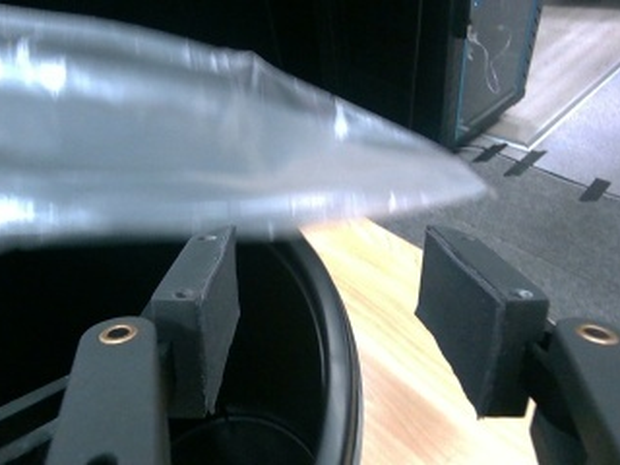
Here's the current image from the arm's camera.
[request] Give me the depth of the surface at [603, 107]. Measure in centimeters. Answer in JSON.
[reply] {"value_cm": 182.2}
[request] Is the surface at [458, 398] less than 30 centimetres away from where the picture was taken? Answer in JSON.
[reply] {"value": false}
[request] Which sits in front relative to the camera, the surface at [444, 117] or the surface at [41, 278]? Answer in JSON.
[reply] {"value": "surface at [41, 278]"}
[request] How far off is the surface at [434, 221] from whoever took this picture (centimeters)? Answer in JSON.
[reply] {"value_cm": 147.3}
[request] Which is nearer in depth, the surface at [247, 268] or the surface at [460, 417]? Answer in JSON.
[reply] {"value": "surface at [247, 268]"}
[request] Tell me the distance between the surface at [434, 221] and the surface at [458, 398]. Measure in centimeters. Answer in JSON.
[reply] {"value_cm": 113.6}
